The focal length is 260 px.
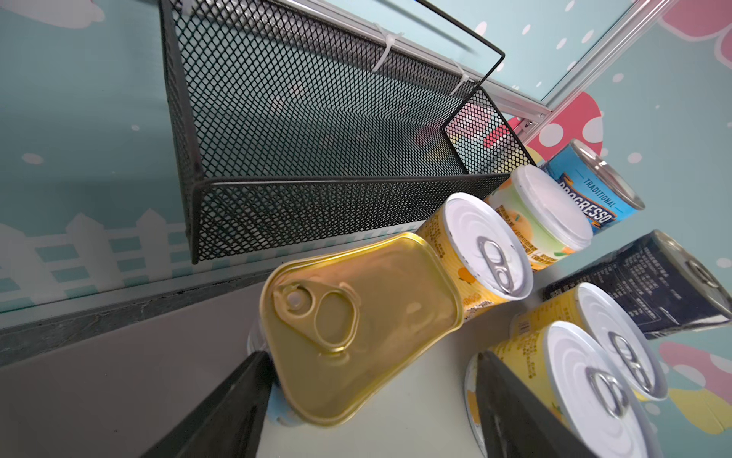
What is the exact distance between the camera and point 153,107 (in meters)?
0.242

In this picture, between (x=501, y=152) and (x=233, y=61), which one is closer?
(x=233, y=61)

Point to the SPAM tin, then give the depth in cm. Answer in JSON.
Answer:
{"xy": [376, 302], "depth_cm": 11.5}

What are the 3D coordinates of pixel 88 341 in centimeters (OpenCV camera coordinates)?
(-11.1, 4.4, 10.0)

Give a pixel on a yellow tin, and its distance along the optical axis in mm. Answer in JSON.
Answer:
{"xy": [487, 245], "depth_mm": 166}

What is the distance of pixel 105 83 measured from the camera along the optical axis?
0.213 m

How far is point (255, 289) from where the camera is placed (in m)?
0.142

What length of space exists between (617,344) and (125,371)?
279 millimetres

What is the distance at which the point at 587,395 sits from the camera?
0.131 m

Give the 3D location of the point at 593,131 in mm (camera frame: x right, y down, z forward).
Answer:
(457, -171, 525)

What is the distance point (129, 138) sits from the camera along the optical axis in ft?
0.830

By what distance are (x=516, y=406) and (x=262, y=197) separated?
0.400 ft

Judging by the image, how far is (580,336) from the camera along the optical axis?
6.19 inches

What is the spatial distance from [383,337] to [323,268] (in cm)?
3.7

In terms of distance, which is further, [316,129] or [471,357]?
[316,129]

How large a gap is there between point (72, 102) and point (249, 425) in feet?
0.957

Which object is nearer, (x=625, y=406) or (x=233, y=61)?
(x=625, y=406)

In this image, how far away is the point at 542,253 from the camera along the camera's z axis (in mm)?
193

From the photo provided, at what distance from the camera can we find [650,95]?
18.12 inches
